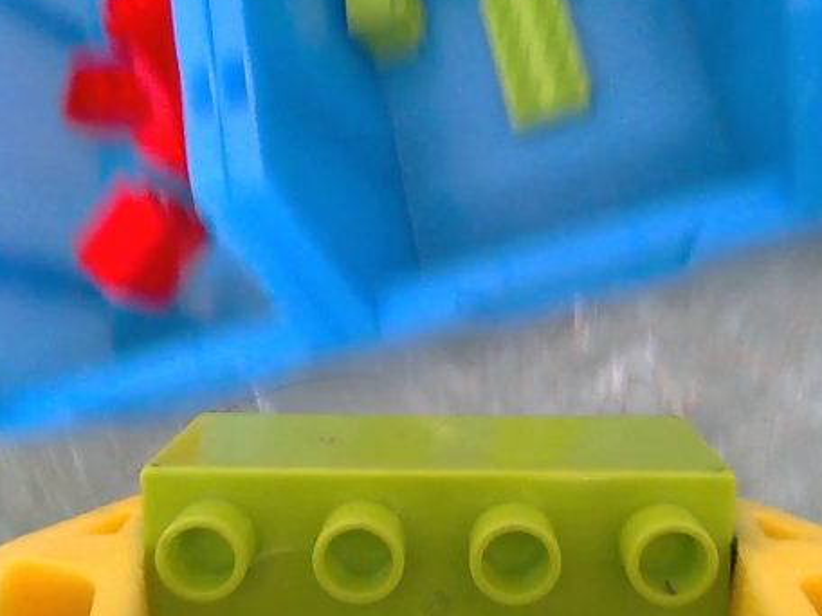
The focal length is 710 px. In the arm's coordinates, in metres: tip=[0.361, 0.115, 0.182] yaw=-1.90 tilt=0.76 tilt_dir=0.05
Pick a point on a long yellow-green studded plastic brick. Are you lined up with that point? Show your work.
Long yellow-green studded plastic brick: pixel (438, 557)
Spot straight below the gripper: (457, 534)
Error right in the image ≈ 0.005 m, after correcting for the viewing angle (in raw pixels, the point is left of the landing spot)
Error up in the image ≈ 0.001 m
Image right, in the arm's axes = (cos(yaw), sin(yaw)) = (cos(-1.90), sin(-1.90)) = (-0.323, -0.946)
Image up, in the arm's axes = (-sin(yaw), cos(yaw)) = (0.946, -0.323)
Move = error right · image right + error up · image up = 0.005 · (-0.323, -0.946) + 0.001 · (0.946, -0.323) = (-0.001, -0.005) m
Goal = tip + move = (0.361, 0.115) + (-0.001, -0.005) = (0.360, 0.110) m
Distance to move = √((-0.001)² + (-0.005)²) = 0.005 m
Lined up (within 0.02 m)? 0.005 < 0.02, so yes
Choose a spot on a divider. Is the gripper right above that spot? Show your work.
Divider: pixel (276, 186)
Spot straight below the gripper: (457, 534)
Error right in the image ≈ -0.071 m
Error up in the image ≈ 0.078 m
Image right, in the arm's axes = (cos(yaw), sin(yaw)) = (cos(-1.90), sin(-1.90)) = (-0.323, -0.946)
Image up, in the arm's axes = (-sin(yaw), cos(yaw)) = (0.946, -0.323)
Move = error right · image right + error up · image up = -0.071 · (-0.323, -0.946) + 0.078 · (0.946, -0.323) = (0.097, 0.042) m
Goal = tip + move = (0.361, 0.115) + (0.097, 0.042) = (0.458, 0.157) m
Distance to move = √(0.097² + 0.042²) = 0.106 m
Lined up (within 0.02 m)? 0.106 ≥ 0.02, so no
